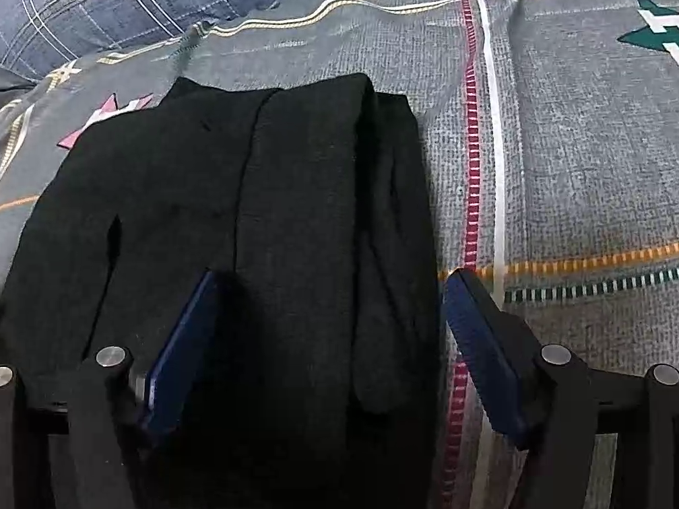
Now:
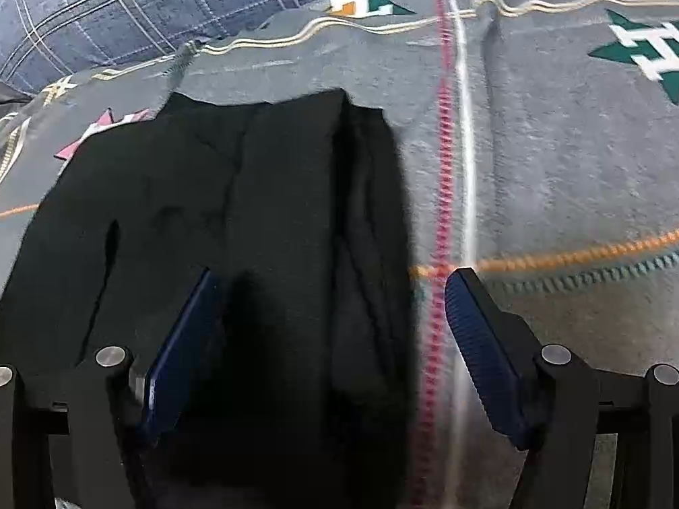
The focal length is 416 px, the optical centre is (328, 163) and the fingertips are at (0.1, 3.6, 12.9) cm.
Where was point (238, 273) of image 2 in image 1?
[249, 271]
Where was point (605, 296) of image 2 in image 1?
[639, 302]
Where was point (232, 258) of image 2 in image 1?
[242, 254]
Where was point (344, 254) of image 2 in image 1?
[366, 252]
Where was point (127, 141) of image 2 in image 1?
[131, 129]
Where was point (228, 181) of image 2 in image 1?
[238, 172]
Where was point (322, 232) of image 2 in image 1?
[343, 228]
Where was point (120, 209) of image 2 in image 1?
[123, 202]
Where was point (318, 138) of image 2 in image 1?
[335, 126]
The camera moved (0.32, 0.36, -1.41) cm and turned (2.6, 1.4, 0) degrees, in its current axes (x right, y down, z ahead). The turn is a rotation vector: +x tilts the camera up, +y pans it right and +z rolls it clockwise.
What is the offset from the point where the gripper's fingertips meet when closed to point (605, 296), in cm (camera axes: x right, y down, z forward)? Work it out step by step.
In image 1: (639, 302)
Lens distortion: too large to triangulate
Depth ≈ 11.9 cm
Right of the camera ≈ 9.9 cm
Down from the camera ≈ 4.8 cm
Offset = (right, down, depth) - fingertips = (9.9, 4.8, 11.9) - (0.1, 3.6, 12.9) = (9.8, 1.2, -1.0) cm
Would closing now pinch that exact spot? no
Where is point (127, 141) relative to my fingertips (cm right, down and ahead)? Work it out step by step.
In image 1: (131, 129)
Lens distortion: too large to triangulate
Depth ≈ 17.6 cm
Right of the camera ≈ -9.3 cm
Down from the camera ≈ -1.0 cm
Offset = (right, down, depth) - fingertips = (-9.3, -1.0, 17.6) - (0.1, 3.6, 12.9) = (-9.4, -4.6, 4.7) cm
Would closing now pinch that exact spot? no
